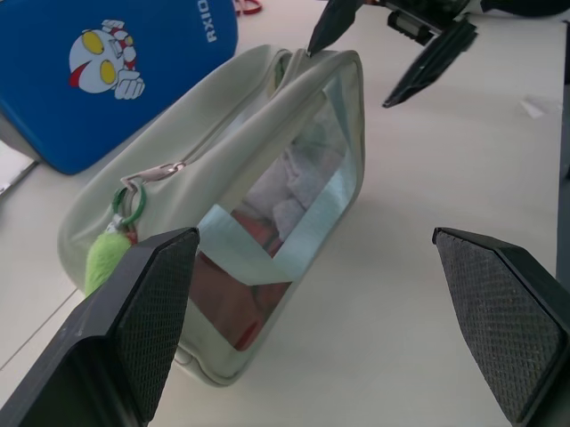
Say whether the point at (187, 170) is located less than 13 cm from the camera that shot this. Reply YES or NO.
NO
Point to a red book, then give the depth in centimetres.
I can't spot any red book.
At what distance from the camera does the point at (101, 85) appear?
The camera is 40.4 cm from the point at (101, 85).
